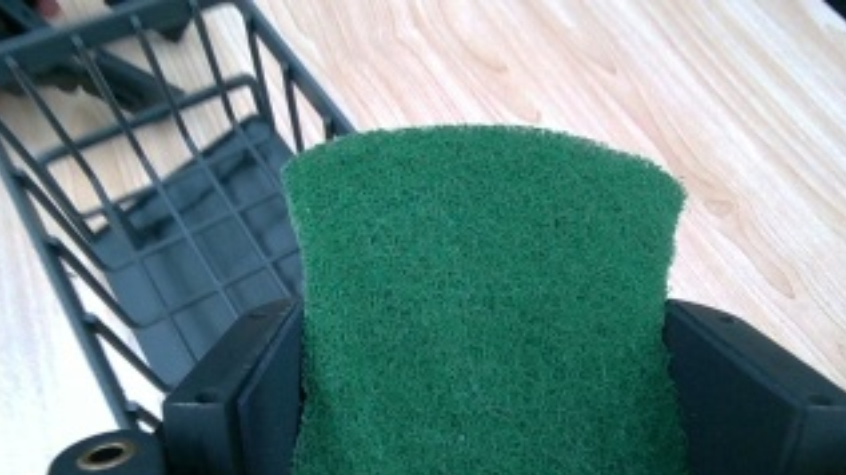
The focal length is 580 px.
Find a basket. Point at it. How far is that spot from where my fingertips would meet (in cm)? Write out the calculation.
Where the fingertips would meet: at (482, 364), depth ≈ 11.2 cm
Basket: at (164, 113), depth ≈ 22.9 cm
Ahead = object depth − fingertip depth = 22.9 − 11.2 = 11.7 cm
Right of the fingertips ≈ -11.7 cm
Down from the fingertips ≈ -9.1 cm
Distance = √(ahead² + right² + down²) = √(11.7² + (-11.7)² + (-9.1)²) = 18.9 cm
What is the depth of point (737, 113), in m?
0.332
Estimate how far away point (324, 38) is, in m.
0.332
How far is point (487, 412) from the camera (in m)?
0.080
